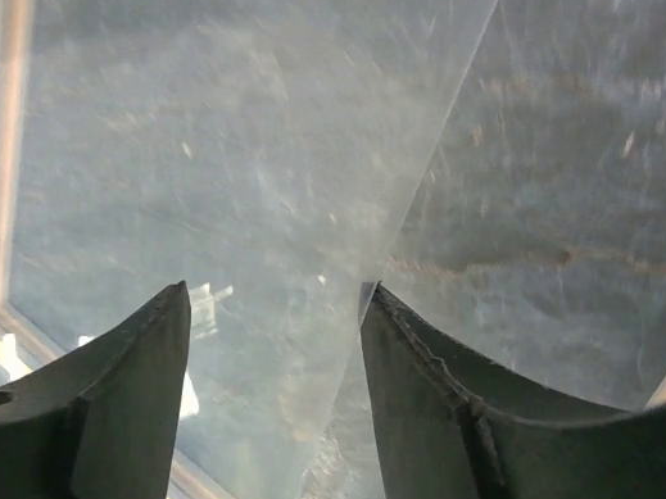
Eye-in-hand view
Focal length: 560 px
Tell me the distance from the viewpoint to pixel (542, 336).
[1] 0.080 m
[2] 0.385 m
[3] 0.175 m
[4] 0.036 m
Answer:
[3] 0.175 m
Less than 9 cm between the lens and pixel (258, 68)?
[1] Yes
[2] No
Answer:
[2] No
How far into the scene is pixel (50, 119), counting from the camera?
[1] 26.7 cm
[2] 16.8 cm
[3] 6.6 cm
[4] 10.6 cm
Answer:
[1] 26.7 cm
